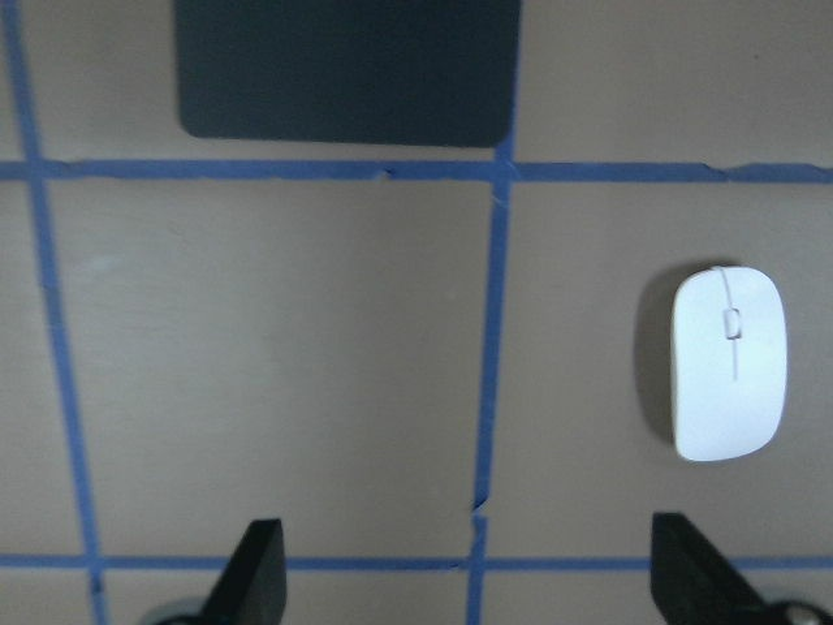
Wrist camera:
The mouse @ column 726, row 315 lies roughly 217 mm from the fingertips.
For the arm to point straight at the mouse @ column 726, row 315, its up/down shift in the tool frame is 43 mm up.
